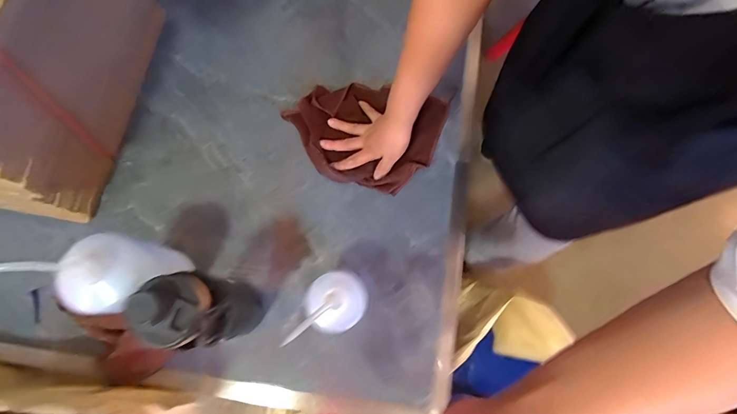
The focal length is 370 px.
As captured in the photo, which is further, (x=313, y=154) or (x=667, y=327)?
(x=313, y=154)

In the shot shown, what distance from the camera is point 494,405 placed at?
0.264 metres

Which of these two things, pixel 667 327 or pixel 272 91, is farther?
pixel 272 91

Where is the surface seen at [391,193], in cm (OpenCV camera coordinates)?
(3.8, -2.2, 61.6)

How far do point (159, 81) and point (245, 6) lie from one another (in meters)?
0.217

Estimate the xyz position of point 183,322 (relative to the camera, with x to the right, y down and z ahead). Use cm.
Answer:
(-17.0, 10.6, 34.2)

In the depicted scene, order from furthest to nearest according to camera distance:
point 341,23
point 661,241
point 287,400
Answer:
1. point 661,241
2. point 341,23
3. point 287,400

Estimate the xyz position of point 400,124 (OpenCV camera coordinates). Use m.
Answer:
(0.046, -0.120, 0.537)

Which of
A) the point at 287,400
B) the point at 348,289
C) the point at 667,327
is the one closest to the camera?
the point at 667,327

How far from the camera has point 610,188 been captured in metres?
0.499

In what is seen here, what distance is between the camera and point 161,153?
2.045 feet

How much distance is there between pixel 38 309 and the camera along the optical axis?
55.0cm

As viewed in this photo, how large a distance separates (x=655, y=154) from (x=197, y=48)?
0.736 m

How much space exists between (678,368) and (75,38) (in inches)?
29.93

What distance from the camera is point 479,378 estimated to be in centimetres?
80.4

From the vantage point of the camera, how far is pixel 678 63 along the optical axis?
1.262 ft

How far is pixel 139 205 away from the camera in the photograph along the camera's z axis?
0.607 metres

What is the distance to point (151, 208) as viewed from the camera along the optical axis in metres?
0.607

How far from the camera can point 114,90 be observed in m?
0.655

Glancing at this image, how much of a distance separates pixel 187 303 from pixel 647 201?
0.570 meters

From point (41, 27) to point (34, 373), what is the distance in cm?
47.4

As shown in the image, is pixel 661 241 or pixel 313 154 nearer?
pixel 313 154

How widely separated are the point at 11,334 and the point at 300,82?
1.936 ft
